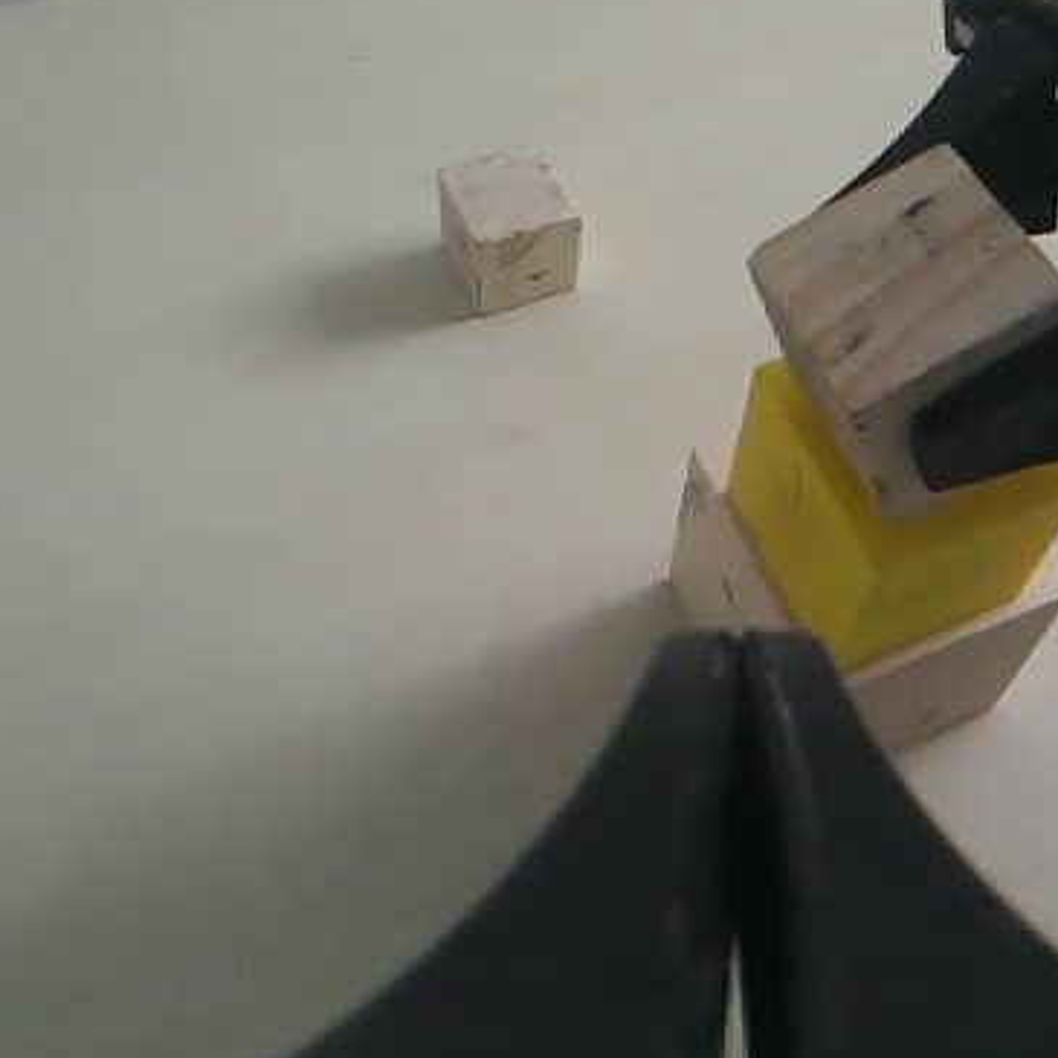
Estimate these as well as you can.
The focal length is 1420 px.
Moving the small wood cube at column 505, row 218 horizontally to reach the yellow cube at column 873, row 584: right or left?

Right.

When the yellow cube at column 873, row 584 is moved to the small wood cube at column 505, row 218, is the motion up or down in the image?

Up.

In camera depth, does carrying the yellow cube at column 873, row 584 to the small wood cube at column 505, row 218 take it farther from the lens or closer to the lens?

Farther.

Estimate the width of the small wood cube at column 505, row 218: is it above 7 centimeters?

No.

